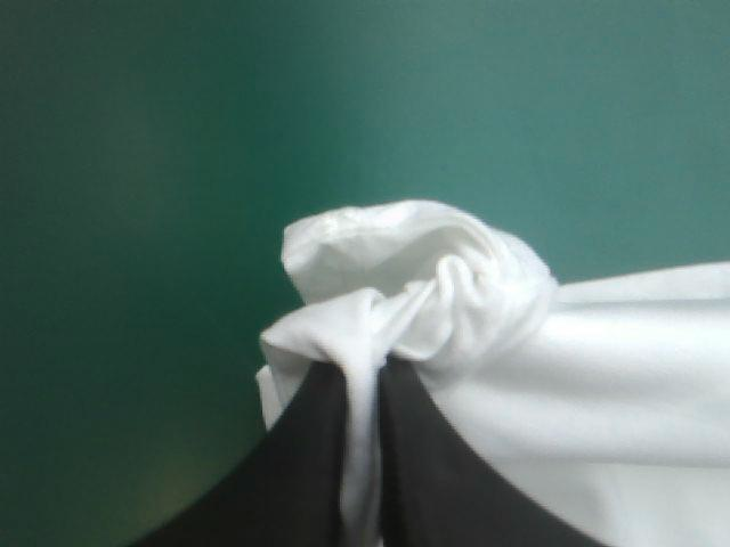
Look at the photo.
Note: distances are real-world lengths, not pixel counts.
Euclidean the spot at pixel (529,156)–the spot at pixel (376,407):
14.3 centimetres
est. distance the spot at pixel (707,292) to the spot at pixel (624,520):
8.1 centimetres
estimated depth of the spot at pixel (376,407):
10.4 centimetres
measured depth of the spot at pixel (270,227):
22.6 centimetres
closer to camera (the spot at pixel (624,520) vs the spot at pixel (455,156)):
the spot at pixel (624,520)
